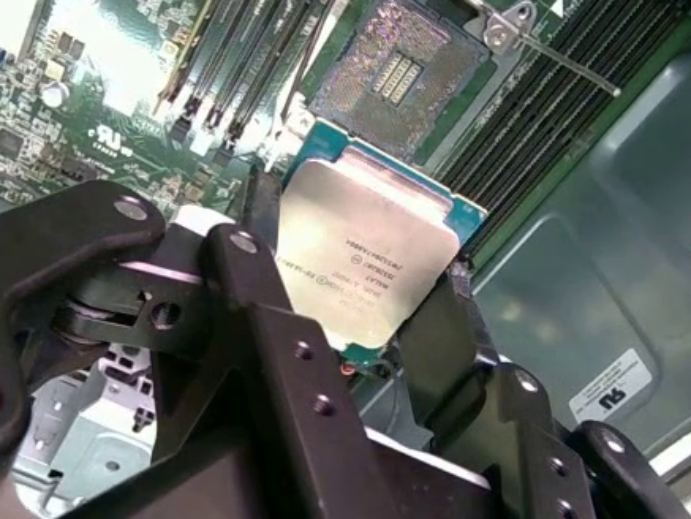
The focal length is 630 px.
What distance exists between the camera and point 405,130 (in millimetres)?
275

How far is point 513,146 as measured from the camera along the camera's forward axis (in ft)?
0.92

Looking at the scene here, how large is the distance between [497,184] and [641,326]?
97 millimetres

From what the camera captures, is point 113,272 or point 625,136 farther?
point 625,136

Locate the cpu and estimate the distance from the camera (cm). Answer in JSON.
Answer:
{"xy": [369, 250], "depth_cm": 14.5}

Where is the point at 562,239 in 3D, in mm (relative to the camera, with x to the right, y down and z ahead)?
(93, -8, 276)

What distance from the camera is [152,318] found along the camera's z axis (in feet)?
0.34

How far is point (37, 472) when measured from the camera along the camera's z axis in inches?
10.57

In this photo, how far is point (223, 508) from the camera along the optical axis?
0.06 meters

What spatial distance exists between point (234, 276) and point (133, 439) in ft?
0.62

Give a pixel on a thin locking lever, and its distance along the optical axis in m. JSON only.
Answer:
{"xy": [585, 73], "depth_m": 0.266}

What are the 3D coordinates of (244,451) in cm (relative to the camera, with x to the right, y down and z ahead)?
(-1.2, 2.3, 7.3)

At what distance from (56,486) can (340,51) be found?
22.9cm

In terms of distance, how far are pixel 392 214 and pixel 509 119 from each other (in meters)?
0.15

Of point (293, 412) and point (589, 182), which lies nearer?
point (293, 412)

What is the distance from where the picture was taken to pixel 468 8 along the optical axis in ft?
0.82

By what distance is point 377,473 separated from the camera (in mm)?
71

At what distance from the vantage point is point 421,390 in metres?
0.14
